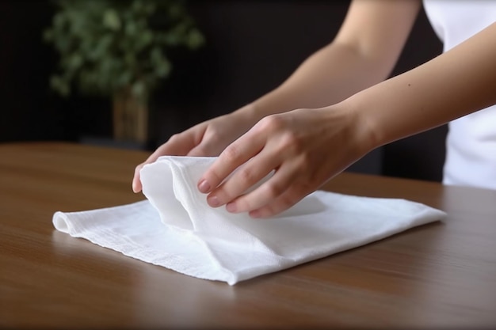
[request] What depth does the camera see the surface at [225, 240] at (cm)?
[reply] 80.9
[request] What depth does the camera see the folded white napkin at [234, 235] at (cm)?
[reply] 80.8
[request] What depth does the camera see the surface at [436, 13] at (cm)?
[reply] 120.3
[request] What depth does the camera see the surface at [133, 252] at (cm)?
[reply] 79.6
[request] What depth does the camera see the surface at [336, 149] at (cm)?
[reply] 80.4
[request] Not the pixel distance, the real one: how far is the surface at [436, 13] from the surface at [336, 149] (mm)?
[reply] 463
